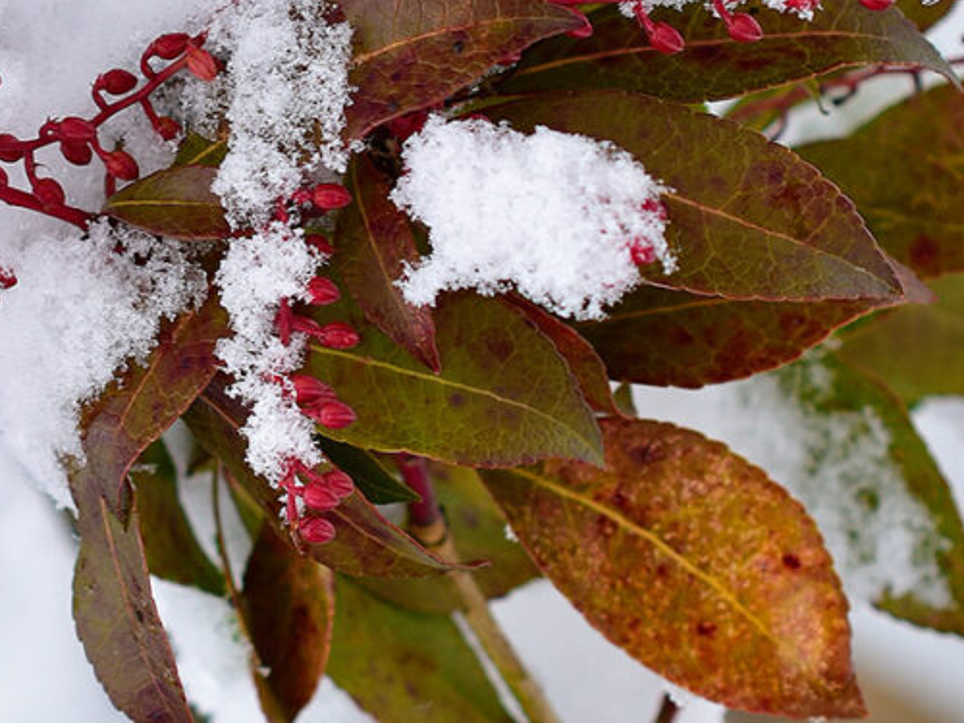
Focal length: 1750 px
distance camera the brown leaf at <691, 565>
0.199 m
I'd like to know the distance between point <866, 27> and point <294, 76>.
0.059 m
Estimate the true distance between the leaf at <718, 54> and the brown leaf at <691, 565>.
0.058 m
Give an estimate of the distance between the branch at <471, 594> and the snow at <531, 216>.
0.066 m
